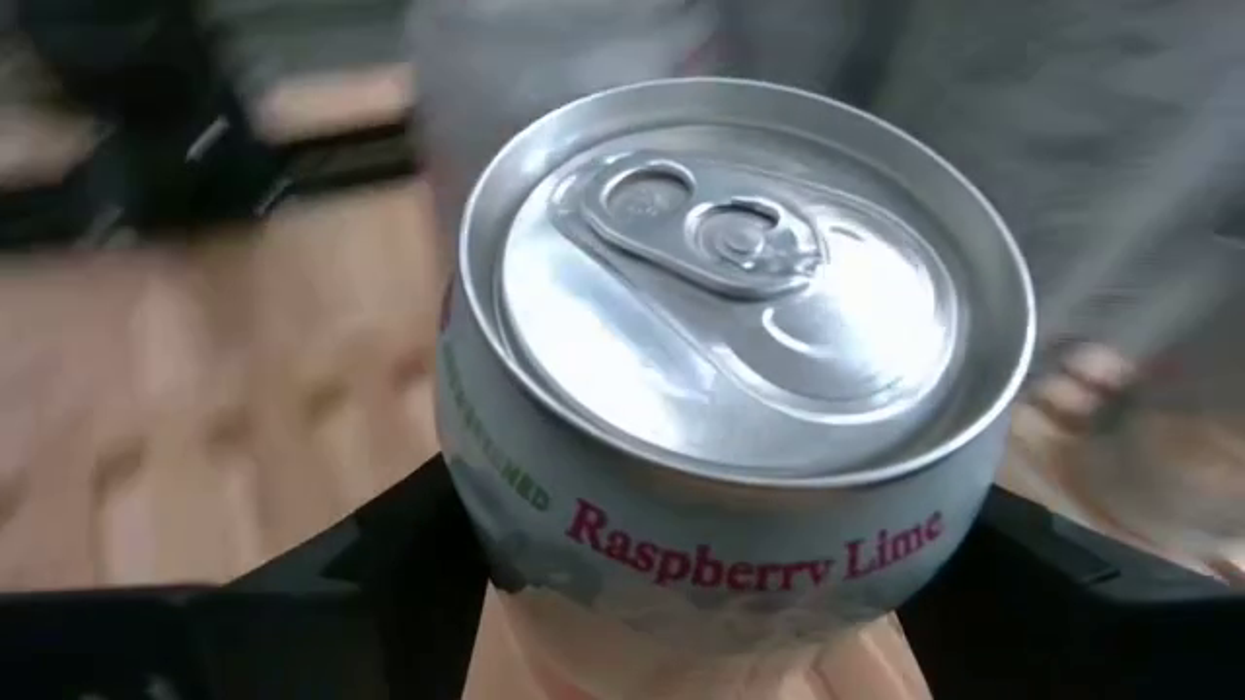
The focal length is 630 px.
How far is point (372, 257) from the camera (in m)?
0.467
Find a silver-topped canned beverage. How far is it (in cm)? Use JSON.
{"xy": [736, 337], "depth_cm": 5.9}
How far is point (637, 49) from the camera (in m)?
0.104
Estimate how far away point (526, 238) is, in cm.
6.6
